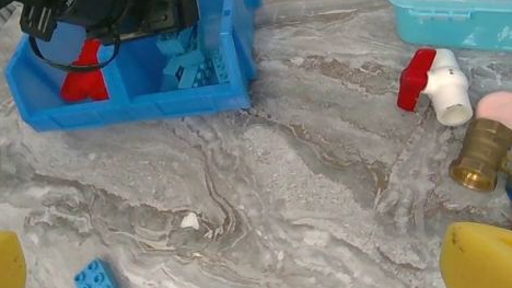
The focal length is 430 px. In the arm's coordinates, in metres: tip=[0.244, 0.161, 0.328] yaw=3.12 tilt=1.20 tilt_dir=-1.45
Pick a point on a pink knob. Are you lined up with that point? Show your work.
Pink knob: pixel (505, 110)
Going straight down, the gripper lands: below the picture
Error right in the picture ~ 0.168 m
Error up in the picture ~ 0.209 m
Picture right, in the arm's axes = (cos(yaw), sin(yaw)) = (cos(3.12), sin(3.12)) = (-1.000, 0.022)
Picture up, in the arm's axes = (-sin(yaw), cos(yaw)) = (-0.022, -1.000)
Move = error right * picture right + error up * picture up = 0.168 * (-1.000, 0.022) + 0.209 * (-0.022, -1.000) = (-0.173, -0.205) m
Goal = tip + move = (0.244, 0.161) + (-0.173, -0.205) = (0.071, -0.044) m
Length of the move = sqrt((-0.173)**2 + (-0.205)**2) = 0.268 m
Lined up (within 0.02 m)? 0.268 >= 0.02, so no
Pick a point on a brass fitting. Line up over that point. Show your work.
Brass fitting: pixel (484, 151)
Going straight down, the gripper lands: below the picture
Error right in the picture ~ 0.131 m
Error up in the picture ~ 0.165 m
Picture right, in the arm's axes = (cos(yaw), sin(yaw)) = (cos(3.12), sin(3.12)) = (-1.000, 0.022)
Picture up, in the arm's axes = (-sin(yaw), cos(yaw)) = (-0.022, -1.000)
Move = error right * picture right + error up * picture up = 0.131 * (-1.000, 0.022) + 0.165 * (-0.022, -1.000) = (-0.135, -0.162) m
Goal = tip + move = (0.244, 0.161) + (-0.135, -0.162) = (0.109, -0.001) m
Length of the move = sqrt((-0.135)**2 + (-0.162)**2) = 0.211 m
Already lined up (within 0.02 m)? 0.211 >= 0.02, so no
